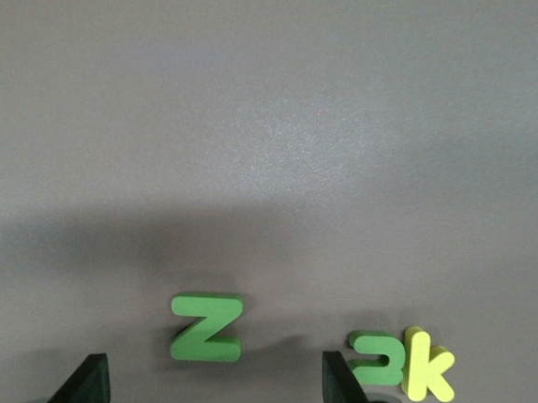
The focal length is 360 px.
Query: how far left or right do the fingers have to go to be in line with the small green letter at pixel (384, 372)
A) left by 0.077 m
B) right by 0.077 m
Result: B) right by 0.077 m
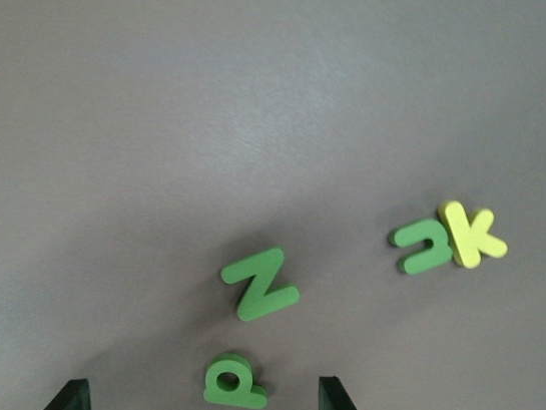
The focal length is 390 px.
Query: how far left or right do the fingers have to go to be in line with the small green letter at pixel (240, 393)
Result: right by 0.016 m
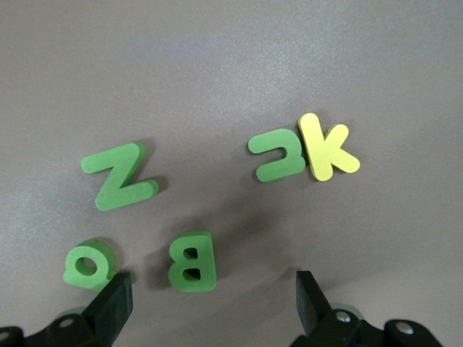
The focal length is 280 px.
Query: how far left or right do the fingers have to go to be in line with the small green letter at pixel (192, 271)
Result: left by 0.012 m
